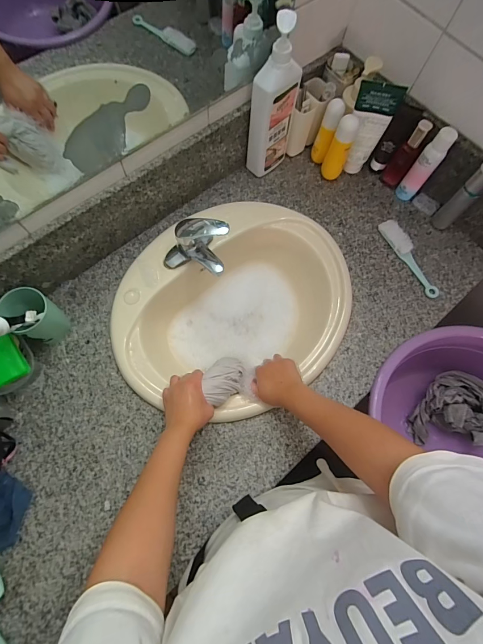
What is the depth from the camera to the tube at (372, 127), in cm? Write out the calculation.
Opposite edges: (382, 80), (356, 173)
Real span across the view ≈ 22.0 cm
Span in the image = sqrt((382 - 356)^2 + (173 - 80)^2) = 97 px
Focal length ≈ 320 px
Distance = focal length * real span / span in the image = 320 * 22.0 / 97 = 72.6 cm
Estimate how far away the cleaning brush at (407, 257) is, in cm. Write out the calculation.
Opposite edges: (384, 221), (439, 296)
Real span across the view ≈ 21.1 cm
Span in the image = sqrt((439 - 384)^2 + (296 - 221)^2) = 93 px
Distance = focal length * real span / span in the image = 320 * 21.1 / 93 = 72.6 cm
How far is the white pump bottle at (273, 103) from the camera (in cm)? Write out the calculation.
Opposite edges: (290, 9), (255, 176)
Real span across the view ≈ 35.7 cm
Span in the image = sqrt((290 - 255)^2 + (176 - 9)^2) = 171 px
Distance = focal length * real span / span in the image = 320 * 35.7 / 171 = 66.8 cm
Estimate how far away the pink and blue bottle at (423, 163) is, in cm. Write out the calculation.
Opposite edges: (453, 128), (399, 199)
Real span across the view ≈ 20.0 cm
Span in the image = sqrt((453 - 399)^2 + (199 - 128)^2) = 89 px
Distance = focal length * real span / span in the image = 320 * 20.0 / 89 = 71.9 cm
